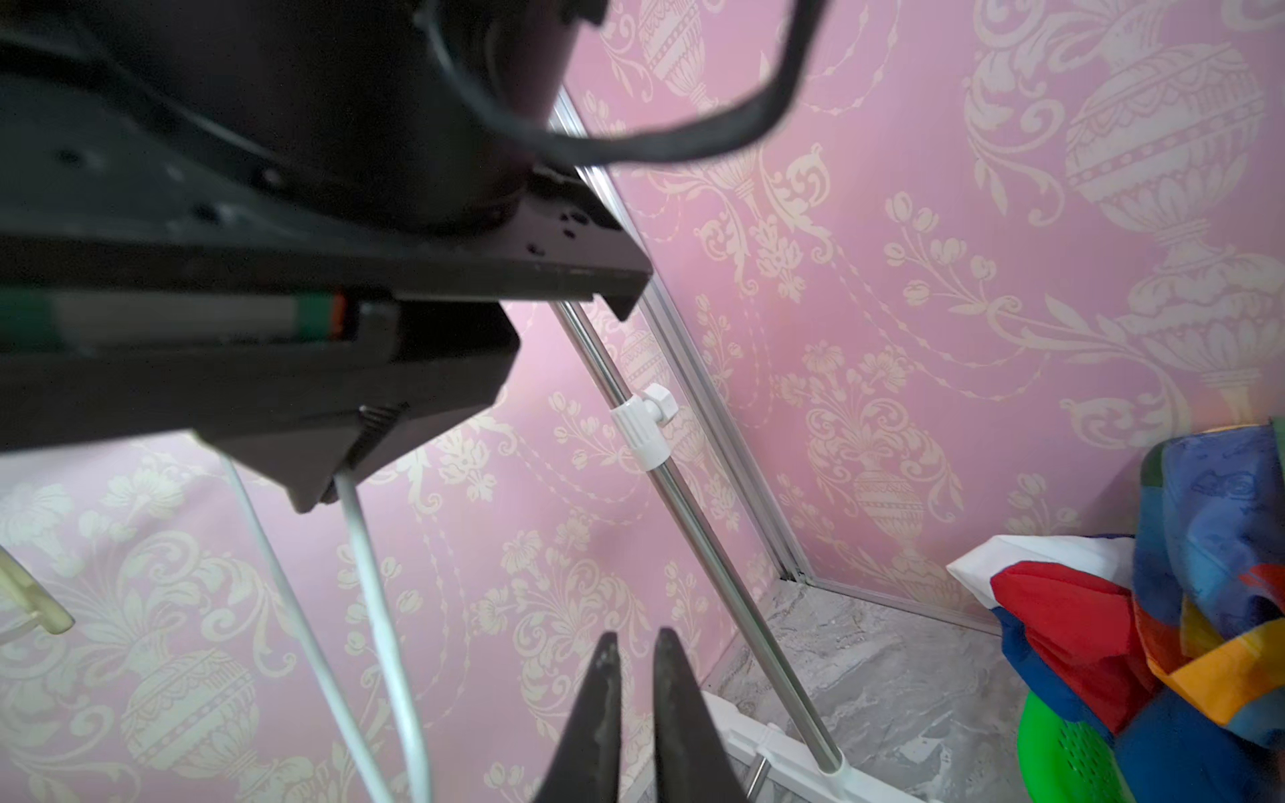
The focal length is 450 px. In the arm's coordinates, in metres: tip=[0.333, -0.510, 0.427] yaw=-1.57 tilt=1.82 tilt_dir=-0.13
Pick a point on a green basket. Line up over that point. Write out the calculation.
Green basket: pixel (1064, 754)
Spot straight below the gripper: (638, 649)
Error right in the picture ≈ 0.152 m
Error up in the picture ≈ 0.169 m, ignoring height (the point only appears below the landing spot because of the viewpoint)
Picture right, in the arm's axes = (cos(yaw), sin(yaw)) = (cos(-1.57), sin(-1.57)) = (0.001, -1.000)
Picture up, in the arm's axes = (-sin(yaw), cos(yaw)) = (1.000, 0.001)
Move = error right * picture right + error up * picture up = 0.152 * (0.001, -1.000) + 0.169 * (1.000, 0.001) = (0.169, -0.152) m
New position = tip + move = (0.333, -0.510) + (0.169, -0.152) = (0.502, -0.662) m
Distance to move = sqrt(0.169^2 + (-0.152)^2) = 0.227 m
Lined up already (within 0.02 m)? 0.227 >= 0.02, so no
